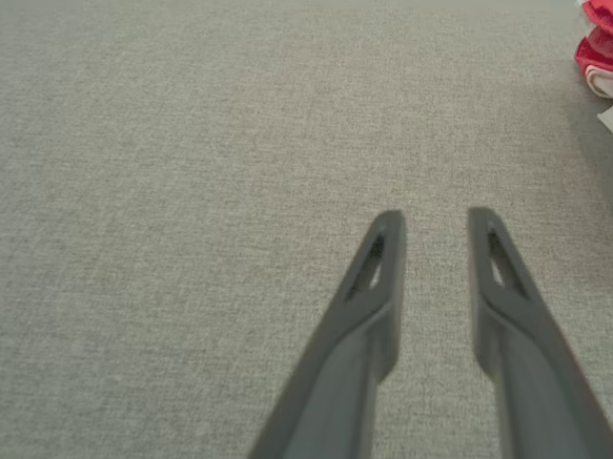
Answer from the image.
Q: Tell which is farther away: the surface at [226, 53] or the surface at [252, 300].
[A] the surface at [226, 53]
[B] the surface at [252, 300]
A: A
Q: Which is nearer to us in this shot, the surface at [177, 171] or the surface at [394, 415]?
[A] the surface at [394, 415]
[B] the surface at [177, 171]
A: A
Q: distance the surface at [252, 300] and the surface at [177, 171]
[A] 14.4 cm
[B] 8.3 cm
A: B
Q: So how far away from us is the surface at [180, 33] in this picture?
[A] 35.3 cm
[B] 20.3 cm
[C] 6.7 cm
[D] 11.6 cm
A: A
Q: Give the depth of the surface at [403, 26] relative to the camera.
[A] 63.2 cm
[B] 34.7 cm
A: B
Q: Determine whether the surface at [413, 40] is located at a distance greater than 70 cm from the camera.
[A] Yes
[B] No
A: B
